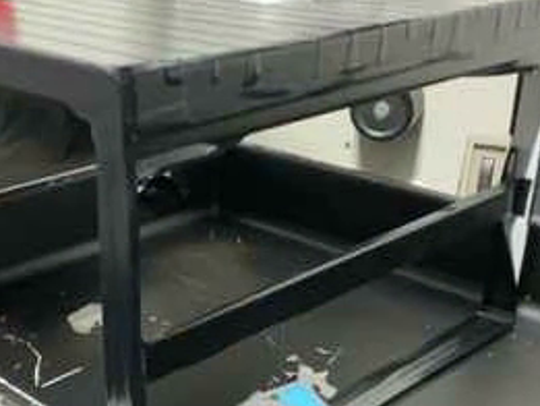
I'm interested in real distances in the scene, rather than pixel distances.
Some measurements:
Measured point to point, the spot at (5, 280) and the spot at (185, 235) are 11.3 centimeters apart.
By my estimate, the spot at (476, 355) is 40.0 centimeters from the camera.
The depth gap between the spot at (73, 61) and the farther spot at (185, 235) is 28.5 centimeters.
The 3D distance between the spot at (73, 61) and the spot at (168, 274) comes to 24.5 centimeters.
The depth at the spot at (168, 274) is 47.1 centimeters.
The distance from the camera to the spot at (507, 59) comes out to 36.1 centimeters.
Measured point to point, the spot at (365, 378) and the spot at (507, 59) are 13.2 centimeters apart.
